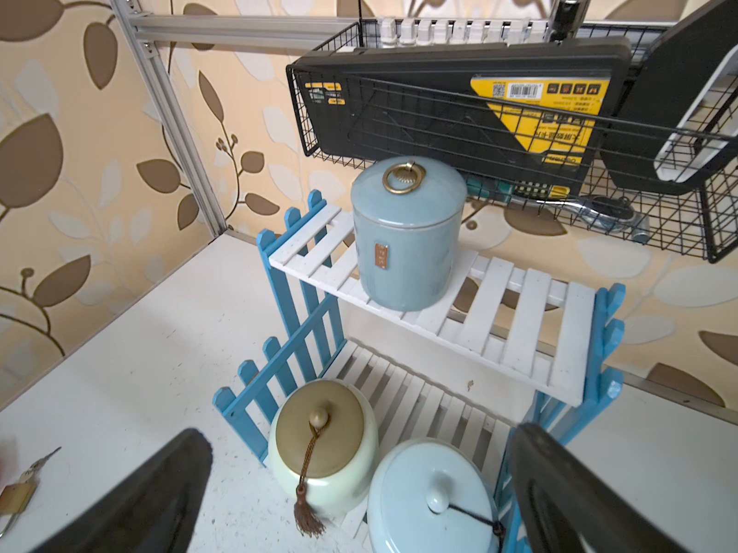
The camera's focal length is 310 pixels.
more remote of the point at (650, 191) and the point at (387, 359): The point at (387, 359)
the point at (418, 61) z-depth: 22.6 centimetres
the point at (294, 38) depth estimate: 40.0 centimetres
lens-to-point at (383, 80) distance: 24.4 centimetres
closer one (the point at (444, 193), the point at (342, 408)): The point at (444, 193)
